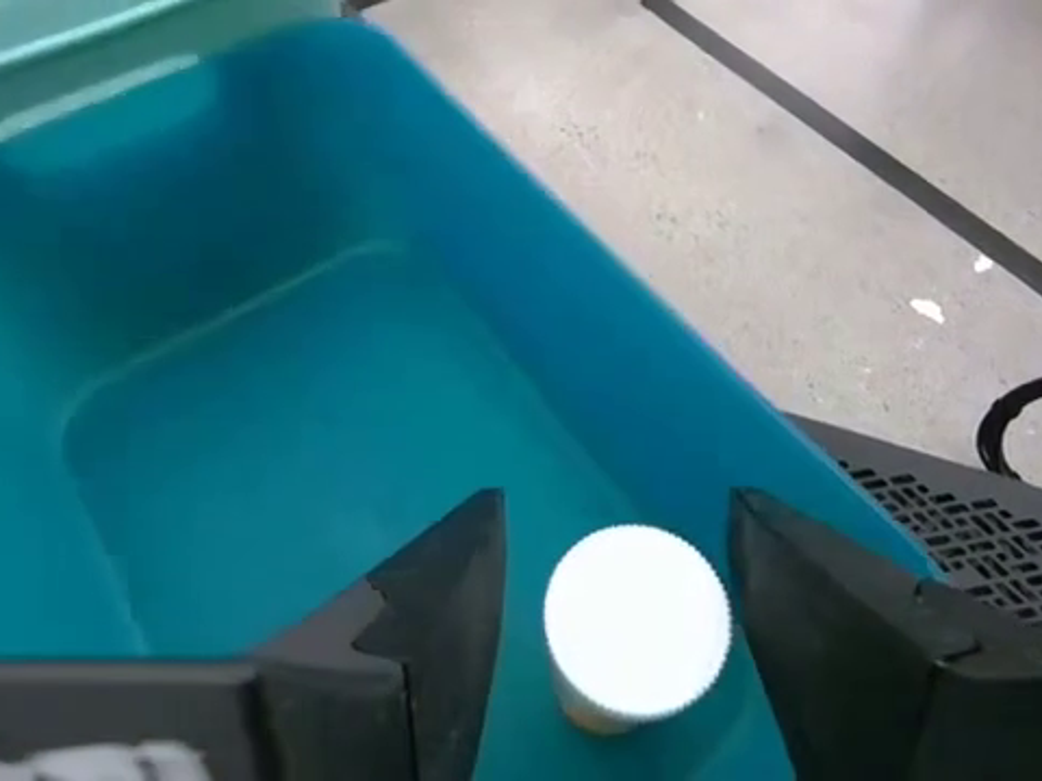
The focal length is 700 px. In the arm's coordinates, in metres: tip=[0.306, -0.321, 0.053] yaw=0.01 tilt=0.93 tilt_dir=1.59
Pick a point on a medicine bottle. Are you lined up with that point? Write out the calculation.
Medicine bottle: pixel (637, 621)
Where the gripper would land, going straight down: (595, 615)
Offset right in the image ≈ 0.001 m
Offset up in the image ≈ -0.019 m
Image right, in the arm's axes = (cos(yaw), sin(yaw)) = (cos(0.01), sin(0.01)) = (1.000, 0.010)
Image up, in the arm's axes = (-sin(yaw), cos(yaw)) = (-0.010, 1.000)
Move = offset right × image right + offset up × image up = 0.001 × (1.000, 0.010) + (-0.019) × (-0.010, 1.000) = (0.001, -0.019) m
Target = tip + move = (0.306, -0.321) + (0.001, -0.019) = (0.307, -0.340) m
Length of the move = √(0.001² + (-0.019)²) = 0.019 m
Lined up (within 0.02 m)? 0.019 < 0.02, so yes
